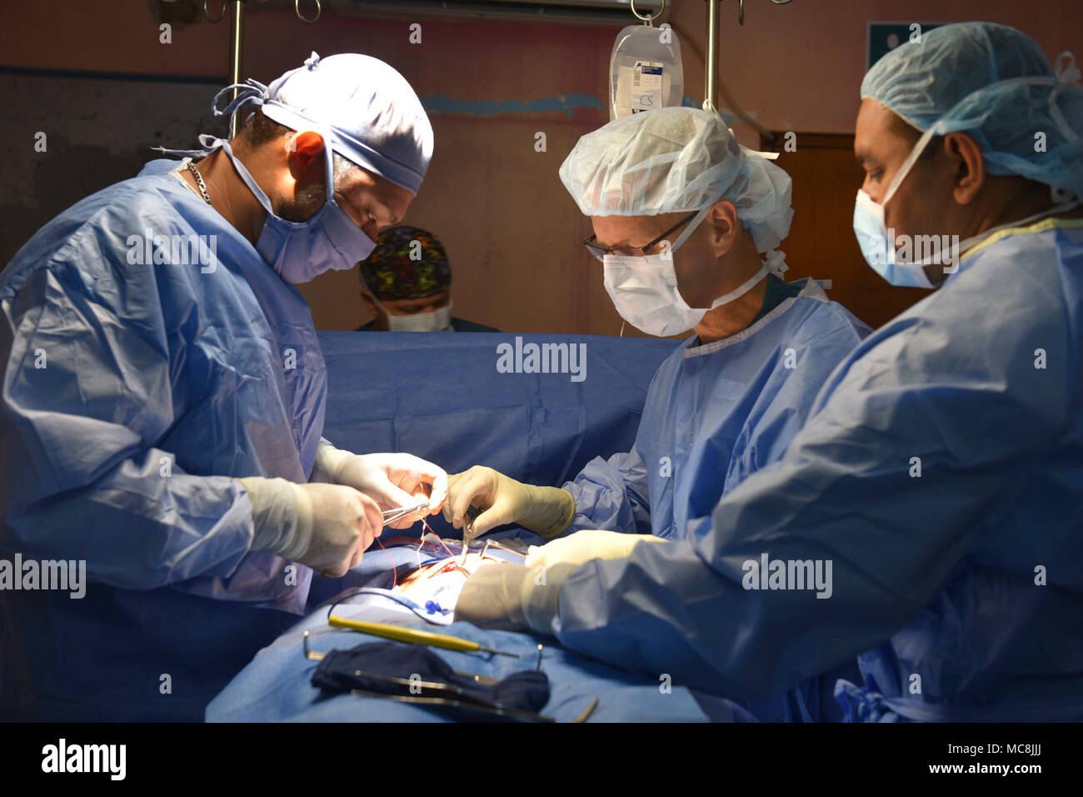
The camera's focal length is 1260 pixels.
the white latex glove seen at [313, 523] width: 10 centimetres
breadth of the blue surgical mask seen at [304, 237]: 17 centimetres
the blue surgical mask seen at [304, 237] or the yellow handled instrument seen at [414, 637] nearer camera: The yellow handled instrument
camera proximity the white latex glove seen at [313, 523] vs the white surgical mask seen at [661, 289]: The white latex glove
